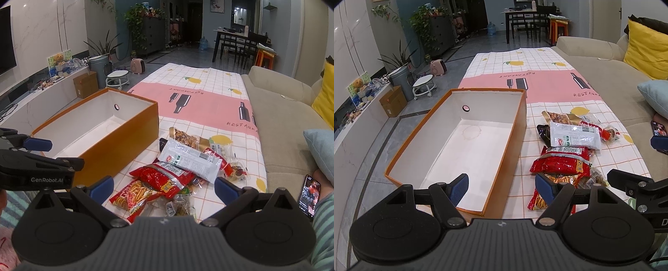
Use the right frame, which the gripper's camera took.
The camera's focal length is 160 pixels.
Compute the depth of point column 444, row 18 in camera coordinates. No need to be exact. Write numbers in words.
two thousand four hundred ninety-one millimetres
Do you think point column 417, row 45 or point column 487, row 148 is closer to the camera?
point column 487, row 148
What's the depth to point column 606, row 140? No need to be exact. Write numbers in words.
three hundred thirty-three millimetres
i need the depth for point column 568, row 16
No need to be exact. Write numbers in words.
one thousand nine hundred twenty-eight millimetres
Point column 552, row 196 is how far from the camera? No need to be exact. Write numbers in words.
one hundred one millimetres
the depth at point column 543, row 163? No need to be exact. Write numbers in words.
three hundred ten millimetres
